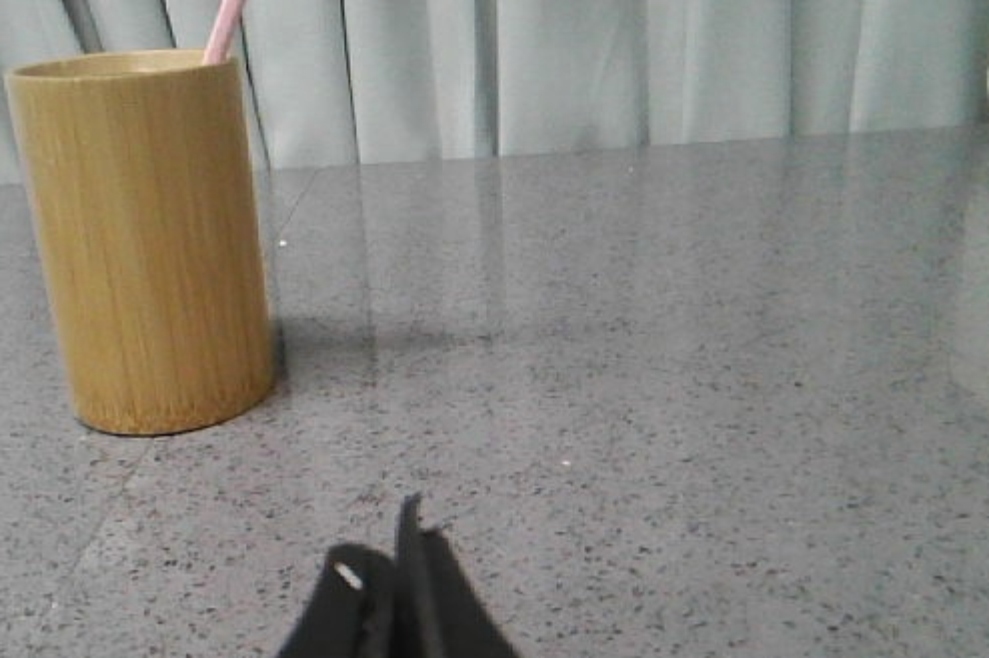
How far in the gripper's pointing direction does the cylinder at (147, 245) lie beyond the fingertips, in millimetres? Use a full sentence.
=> The axial distance from the jaws to the cylinder at (147, 245) is 231 millimetres.
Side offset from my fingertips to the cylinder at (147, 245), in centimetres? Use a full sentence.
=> The sideways correction needed to align the end effector with the cylinder at (147, 245) is 8.2 centimetres left.
